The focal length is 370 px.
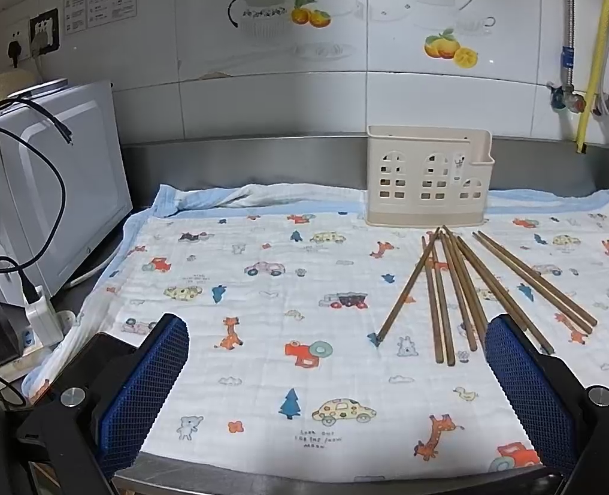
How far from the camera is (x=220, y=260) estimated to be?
0.495 meters

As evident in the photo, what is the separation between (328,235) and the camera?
539 mm

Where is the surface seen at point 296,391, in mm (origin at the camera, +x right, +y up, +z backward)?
(-9, -128, -312)

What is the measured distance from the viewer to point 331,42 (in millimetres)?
540

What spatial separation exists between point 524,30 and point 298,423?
697 mm

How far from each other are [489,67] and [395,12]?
19.7 centimetres

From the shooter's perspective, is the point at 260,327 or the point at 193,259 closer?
the point at 260,327

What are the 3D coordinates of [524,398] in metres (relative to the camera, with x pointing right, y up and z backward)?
(0.057, -0.042, -0.080)

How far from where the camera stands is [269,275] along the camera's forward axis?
1.518 ft

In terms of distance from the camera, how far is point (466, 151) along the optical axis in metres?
0.477

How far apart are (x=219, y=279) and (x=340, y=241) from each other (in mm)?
180

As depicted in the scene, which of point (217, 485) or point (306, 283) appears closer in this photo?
point (217, 485)

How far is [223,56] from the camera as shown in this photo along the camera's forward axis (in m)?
0.558

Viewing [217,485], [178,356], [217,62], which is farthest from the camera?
[217,62]

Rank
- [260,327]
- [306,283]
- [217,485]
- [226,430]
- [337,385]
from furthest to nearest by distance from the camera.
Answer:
1. [306,283]
2. [260,327]
3. [337,385]
4. [226,430]
5. [217,485]

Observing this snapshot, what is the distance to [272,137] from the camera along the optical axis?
0.606 metres

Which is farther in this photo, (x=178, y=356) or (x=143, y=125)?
(x=143, y=125)

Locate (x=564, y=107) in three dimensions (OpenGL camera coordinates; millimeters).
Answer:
(504, 264, -550)

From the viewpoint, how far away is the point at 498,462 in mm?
224

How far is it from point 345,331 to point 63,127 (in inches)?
16.41

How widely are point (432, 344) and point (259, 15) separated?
54.8cm

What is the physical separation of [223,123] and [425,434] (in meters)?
0.572

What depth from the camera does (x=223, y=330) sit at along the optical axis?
1.251 ft
